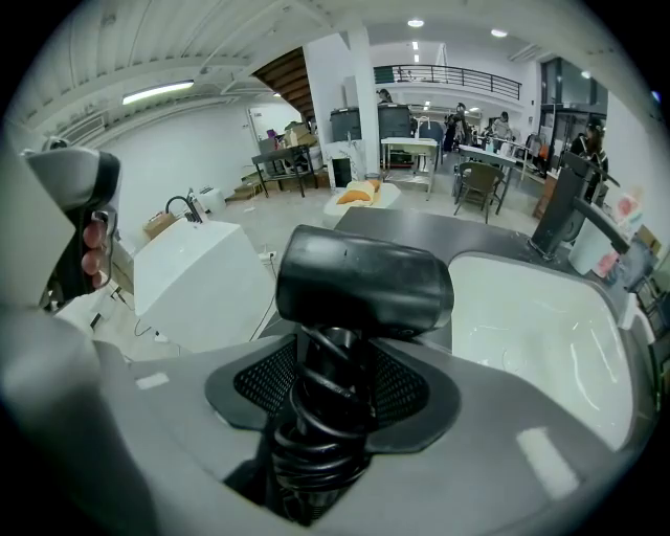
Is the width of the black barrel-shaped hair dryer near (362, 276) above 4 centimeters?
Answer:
Yes.
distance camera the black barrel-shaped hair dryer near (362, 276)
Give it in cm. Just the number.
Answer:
9
